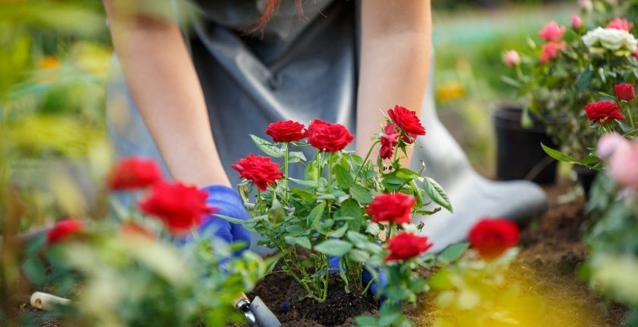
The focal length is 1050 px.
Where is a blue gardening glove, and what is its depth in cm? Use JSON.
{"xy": [227, 209], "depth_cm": 166.8}
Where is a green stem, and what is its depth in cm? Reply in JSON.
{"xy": [285, 174], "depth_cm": 158.7}
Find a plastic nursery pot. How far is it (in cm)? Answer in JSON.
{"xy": [522, 148], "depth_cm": 265.4}
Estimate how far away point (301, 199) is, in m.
1.590
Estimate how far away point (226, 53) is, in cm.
219.5
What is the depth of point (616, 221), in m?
1.301
